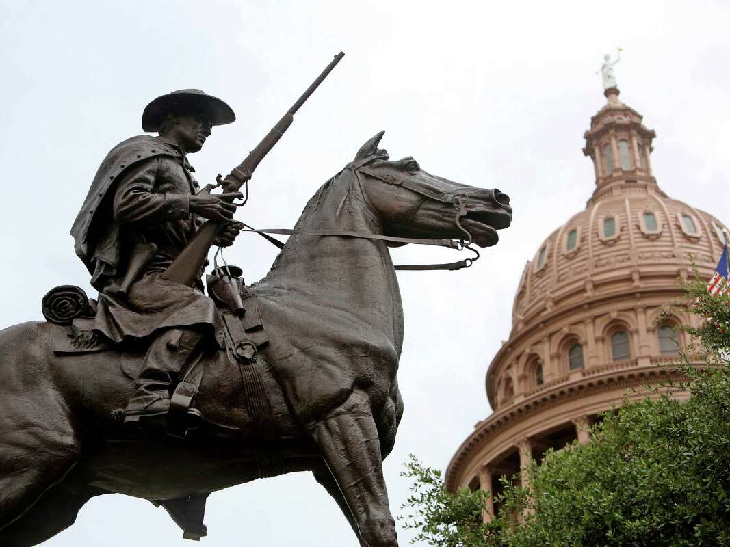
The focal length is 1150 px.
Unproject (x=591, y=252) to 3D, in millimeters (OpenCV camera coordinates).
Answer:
(14034, -1293, 71373)

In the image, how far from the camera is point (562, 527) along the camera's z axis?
67.5 ft

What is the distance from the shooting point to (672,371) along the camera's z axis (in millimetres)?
54221

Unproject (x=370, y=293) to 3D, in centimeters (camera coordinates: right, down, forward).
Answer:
(3, 11, 650)

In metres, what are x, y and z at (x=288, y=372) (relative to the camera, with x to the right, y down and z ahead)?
(-0.40, 0.53, 6.06)

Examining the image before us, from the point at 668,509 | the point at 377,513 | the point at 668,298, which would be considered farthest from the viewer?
the point at 668,298

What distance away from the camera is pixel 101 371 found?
19.7 feet

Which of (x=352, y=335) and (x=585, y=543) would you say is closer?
(x=352, y=335)

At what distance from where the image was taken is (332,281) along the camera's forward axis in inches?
258

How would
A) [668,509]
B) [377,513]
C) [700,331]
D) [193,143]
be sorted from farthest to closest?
[700,331]
[668,509]
[193,143]
[377,513]

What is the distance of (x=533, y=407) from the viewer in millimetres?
62122

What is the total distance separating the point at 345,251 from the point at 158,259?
1.07m

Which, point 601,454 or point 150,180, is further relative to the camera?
point 601,454

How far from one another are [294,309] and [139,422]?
43.0 inches

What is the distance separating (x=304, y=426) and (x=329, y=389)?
234 millimetres

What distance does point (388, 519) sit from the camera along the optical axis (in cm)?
577

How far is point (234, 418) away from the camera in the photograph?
597 cm

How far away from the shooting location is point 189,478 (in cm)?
625

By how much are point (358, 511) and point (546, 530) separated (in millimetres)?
15859

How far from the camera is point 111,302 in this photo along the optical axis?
6.21 metres

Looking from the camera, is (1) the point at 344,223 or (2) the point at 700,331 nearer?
(1) the point at 344,223

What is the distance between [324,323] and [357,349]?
0.84 ft

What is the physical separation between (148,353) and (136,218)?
783 mm
